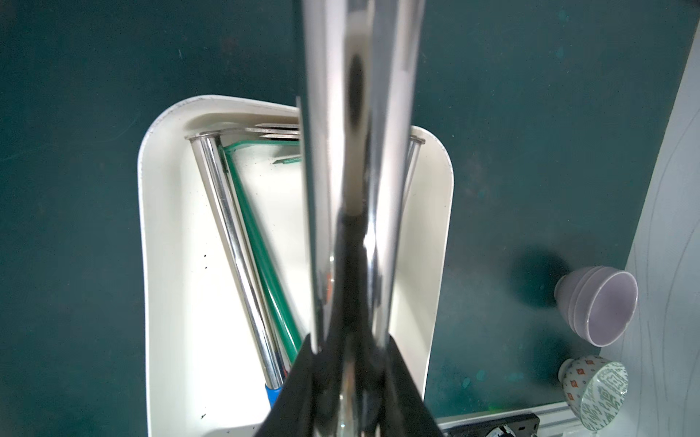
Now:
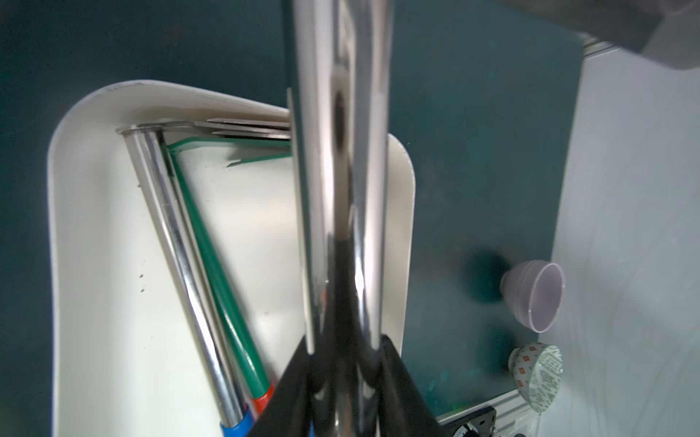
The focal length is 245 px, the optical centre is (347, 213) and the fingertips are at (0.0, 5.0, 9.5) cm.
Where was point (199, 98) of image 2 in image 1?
[249, 108]
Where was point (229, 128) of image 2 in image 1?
[274, 131]
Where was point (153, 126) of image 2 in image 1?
[212, 133]
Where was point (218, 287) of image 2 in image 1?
[264, 270]
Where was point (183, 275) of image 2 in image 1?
[236, 259]
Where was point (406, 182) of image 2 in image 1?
[444, 181]
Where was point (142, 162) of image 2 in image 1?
[203, 162]
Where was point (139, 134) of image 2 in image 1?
[201, 139]
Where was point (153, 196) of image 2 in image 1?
[213, 191]
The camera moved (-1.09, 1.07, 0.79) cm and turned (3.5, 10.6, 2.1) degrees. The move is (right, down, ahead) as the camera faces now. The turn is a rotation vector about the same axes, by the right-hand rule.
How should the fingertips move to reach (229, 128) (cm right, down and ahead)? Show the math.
Match in image 1: (274, 131)
Lens distortion: small
Without the rotation = (274, 131) rotated by (-3.5, -10.6, -2.1) degrees = (220, 145)
Disparity in y = 145 − 128 = 17 px
Pixels from centre = 145 − 213 = -68 px
Depth = (focal length × move down − pixels from centre × move ahead) / disparity = (245 × 1.07 − (-68) × 0.79) / 17 = (262.15 − (-53.72)) / 17 = 315.87 / 17 = 18.6 cm
Right of the camera ≈ -8.9 cm
Down from the camera ≈ -6.1 cm
Offset = (right, down, depth) − fingertips = (-8.9, -6.1, 18.6) − (0.0, 5.0, 9.5) = (-8.9, -11.1, 9.1) cm
Is that point where the fingertips would close? no
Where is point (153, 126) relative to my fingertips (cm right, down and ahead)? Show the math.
Match in image 1: (212, 133)
Lens distortion: small
Without the rotation = (212, 133) rotated by (-3.5, -10.6, -2.1) degrees = (146, 146)
Disparity in y = 146 − 126 = 20 px
Pixels from centre = 146 − 213 = -67 px
Depth = (focal length × move down − pixels from centre × move ahead) / disparity = (245 × 1.07 − (-67) × 0.79) / 20 = (262.15 − (-52.93)) / 20 = 315.08 / 20 = 15.8 cm
Right of the camera ≈ -12.5 cm
Down from the camera ≈ -5.2 cm
Offset = (right, down, depth) − fingertips = (-12.5, -5.2, 15.8) − (0.0, 5.0, 9.5) = (-12.5, -10.2, 6.3) cm
Is that point where the fingertips would close? no
